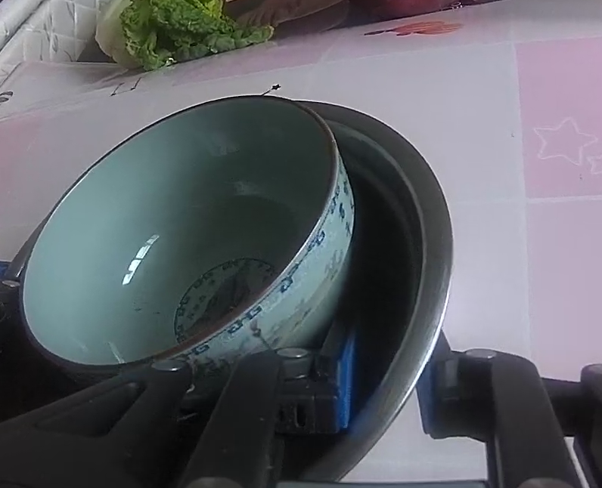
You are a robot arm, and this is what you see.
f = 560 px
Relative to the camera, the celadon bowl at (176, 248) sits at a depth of 20.0 centimeters.
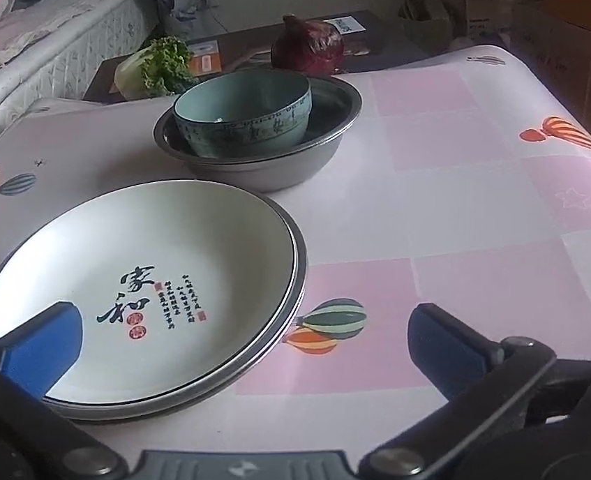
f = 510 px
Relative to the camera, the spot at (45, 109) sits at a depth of 66.4 centimeters.
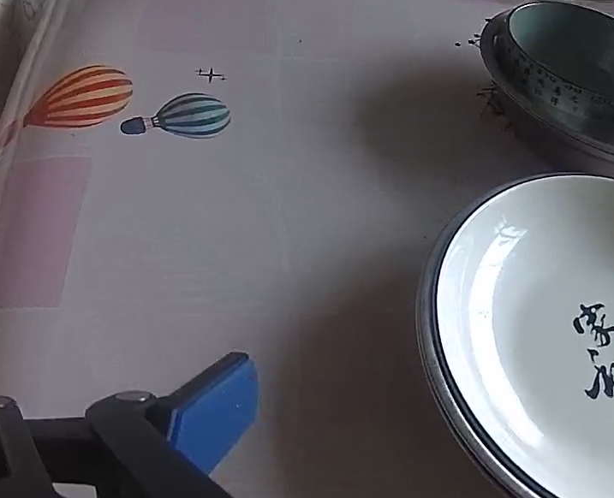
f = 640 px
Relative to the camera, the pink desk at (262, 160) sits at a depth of 35.0 centimeters.
